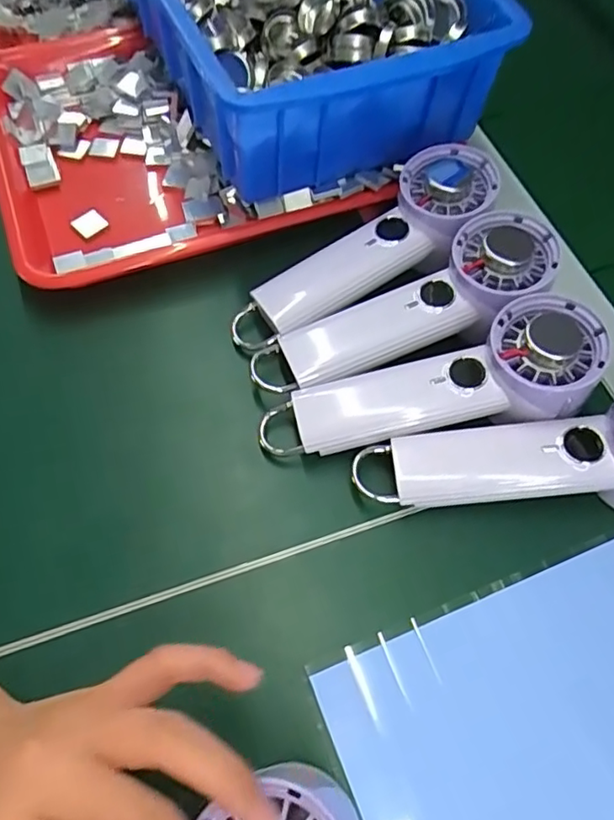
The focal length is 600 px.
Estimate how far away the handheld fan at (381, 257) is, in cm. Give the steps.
Opposite edges: (249, 352), (485, 154)
Physical size ≈ 19.9 cm
Apparent size = √((485 - 249)² + (352 - 154)²) = 308 px
Depth = focal length × physical size / apparent size = 600 × 19.9 / 308 = 38.8 cm
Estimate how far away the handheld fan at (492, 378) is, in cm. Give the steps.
Opposite edges: (261, 420), (607, 365)
Physical size ≈ 20.0 cm
Apparent size = √((607 - 261)² + (420 - 365)²) = 350 px
Depth = focal length × physical size / apparent size = 600 × 20.0 / 350 = 34.3 cm
